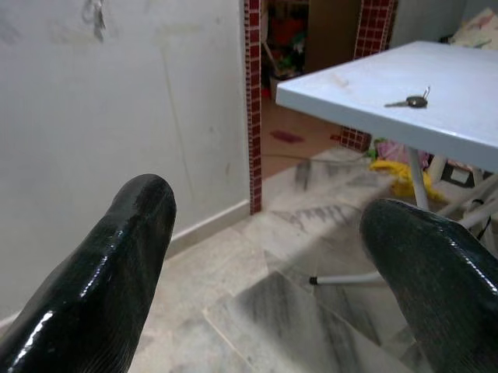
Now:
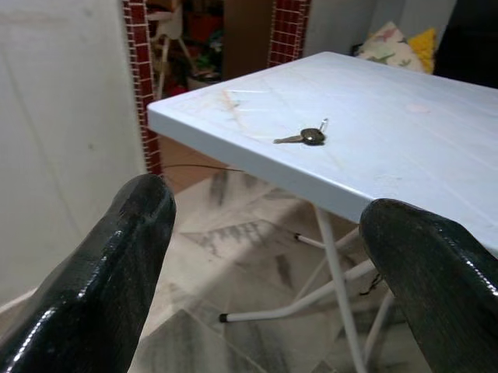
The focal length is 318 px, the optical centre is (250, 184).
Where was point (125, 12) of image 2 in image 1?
[245, 18]
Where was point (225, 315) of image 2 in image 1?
[315, 278]
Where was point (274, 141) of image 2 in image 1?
[384, 106]
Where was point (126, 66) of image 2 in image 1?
[242, 62]
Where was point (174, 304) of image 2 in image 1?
[269, 266]
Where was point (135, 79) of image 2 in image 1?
[247, 73]
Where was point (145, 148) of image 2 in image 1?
[249, 132]
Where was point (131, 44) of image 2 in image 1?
[247, 44]
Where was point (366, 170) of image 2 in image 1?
[466, 124]
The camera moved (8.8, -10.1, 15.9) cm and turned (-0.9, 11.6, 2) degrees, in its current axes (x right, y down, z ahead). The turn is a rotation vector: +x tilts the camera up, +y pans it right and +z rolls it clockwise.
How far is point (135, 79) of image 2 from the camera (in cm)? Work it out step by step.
Match in image 1: (247, 73)
Lens distortion: small
Corrected for the turn = (247, 73) rotated by (0.9, -11.6, -2) degrees = (177, 66)
Shift in x = 177 - 135 = 42 px
Pixels from centre = 177 - 250 = -73 px
Depth = (focal length * move right - pixels from centre * move ahead) / shift = (318 * 8.8 - (-73) * 15.9) / 42 = (2798.4 - (-1160.7)) / 42 = 3959.1 / 42 = 94.3 cm
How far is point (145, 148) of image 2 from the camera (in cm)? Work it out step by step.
Match in image 1: (249, 132)
Lens distortion: small
Corrected for the turn = (249, 132) rotated by (0.9, -11.6, -2) degrees = (182, 127)
Shift in x = 182 - 145 = 37 px
Pixels from centre = 182 - 250 = -68 px
Depth = (focal length * move right - pixels from centre * move ahead) / shift = (318 * 8.8 - (-68) * 15.9) / 37 = (2798.4 - (-1081.2)) / 37 = 3879.6 / 37 = 104.9 cm
